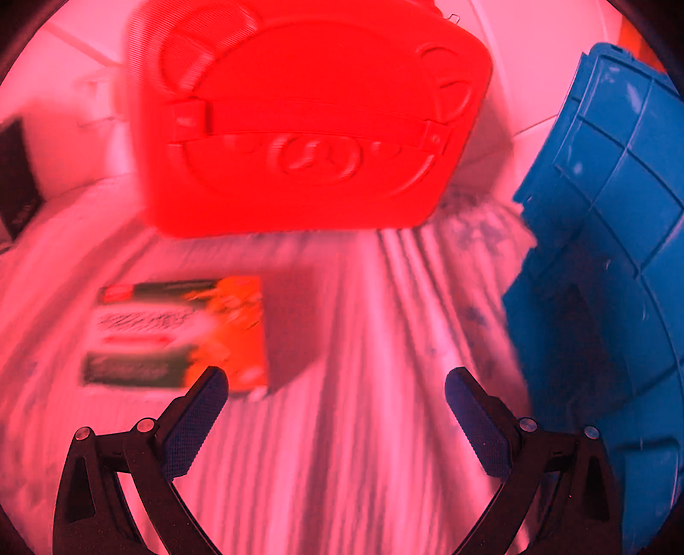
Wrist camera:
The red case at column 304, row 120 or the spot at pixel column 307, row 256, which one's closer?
the red case at column 304, row 120
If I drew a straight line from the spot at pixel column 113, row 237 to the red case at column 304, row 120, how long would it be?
0.187 metres
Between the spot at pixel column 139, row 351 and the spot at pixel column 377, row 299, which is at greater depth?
the spot at pixel column 377, row 299
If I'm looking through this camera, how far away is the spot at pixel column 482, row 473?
0.118 metres
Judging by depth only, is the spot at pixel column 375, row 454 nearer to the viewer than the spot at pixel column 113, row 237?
yep
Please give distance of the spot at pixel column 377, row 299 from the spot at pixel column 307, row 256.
0.062 metres
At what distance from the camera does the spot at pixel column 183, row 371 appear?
0.114 metres
